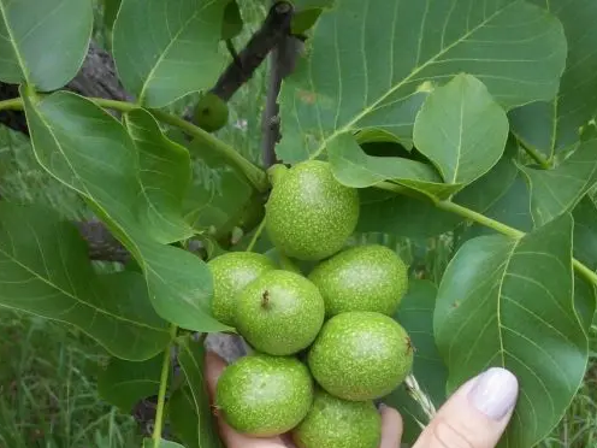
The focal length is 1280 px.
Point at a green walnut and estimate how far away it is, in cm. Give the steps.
Pixel: (361, 355)
Opposite edges: (308, 363), (413, 348)
Span in the image = √((413 − 308)² + (363 − 348)²) = 106 px
Real span ≈ 4.2 cm
Depth = focal length × real span ÷ span in the image = 1280 × 4.2 ÷ 106 = 50.7 cm
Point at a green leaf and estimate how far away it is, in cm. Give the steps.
Pixel: (516, 325)
Opposite edges: (500, 236), (531, 446)
Span in the image = √((531 − 500)² + (446 − 236)²) = 212 px
Real span ≈ 8.0 cm
Depth = focal length × real span ÷ span in the image = 1280 × 8.0 ÷ 212 = 48.3 cm
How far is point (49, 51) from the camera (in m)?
0.507
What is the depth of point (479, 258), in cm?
49.6
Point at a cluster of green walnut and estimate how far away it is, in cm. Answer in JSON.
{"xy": [313, 324], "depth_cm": 51.6}
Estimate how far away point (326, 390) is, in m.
0.537
